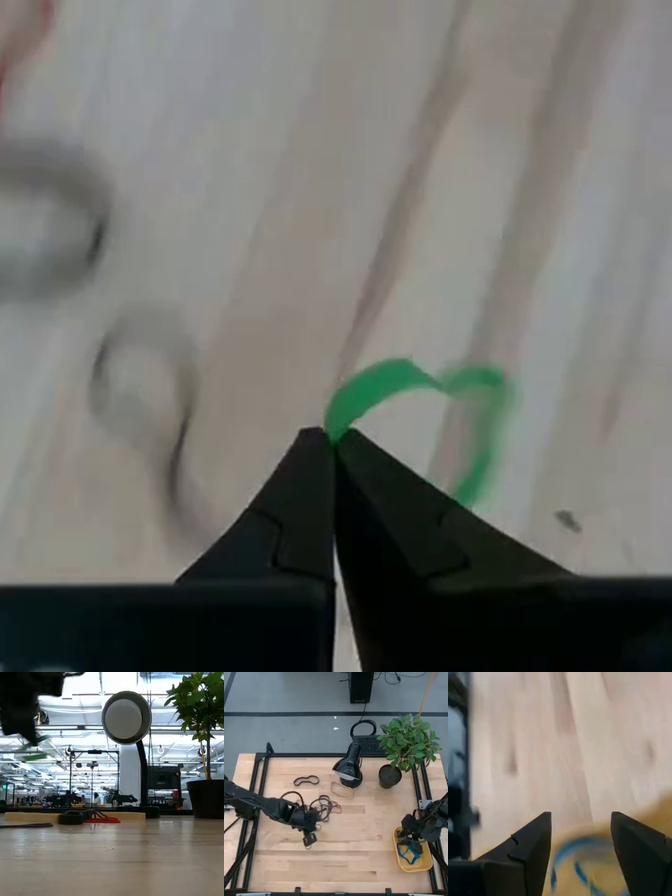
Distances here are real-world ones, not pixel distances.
Between the point at column 43, row 561 and the point at column 193, row 103, what's the distance? Tell me briefly.
It comes to 17.0 cm.

Does the point at column 126, row 562 appear closer to the camera than the point at column 500, row 596 in this picture?
no

How far from the camera would you say the point at column 43, row 561 is? Tell me briefly.
Around 19.0 cm.

What is the depth value of the point at column 77, row 428? Use a full sentence.
The camera is 19.7 cm from the point at column 77, row 428.

Give the depth of the point at column 142, row 362 relative to the camera. Tell me briefly.
20.6 cm or so.

